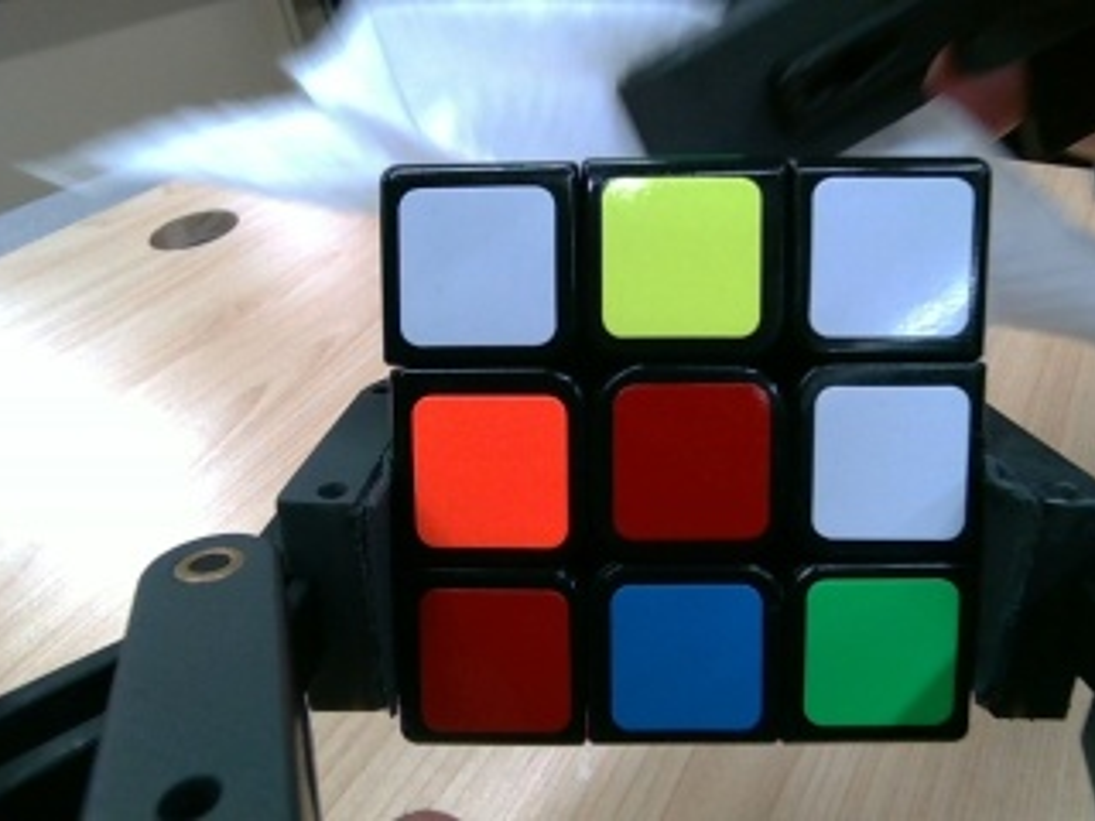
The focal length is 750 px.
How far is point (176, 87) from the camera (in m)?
1.519
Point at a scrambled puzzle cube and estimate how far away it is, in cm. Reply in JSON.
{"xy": [686, 333], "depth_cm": 7.5}
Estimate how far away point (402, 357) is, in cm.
7.6
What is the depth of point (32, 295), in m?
0.374
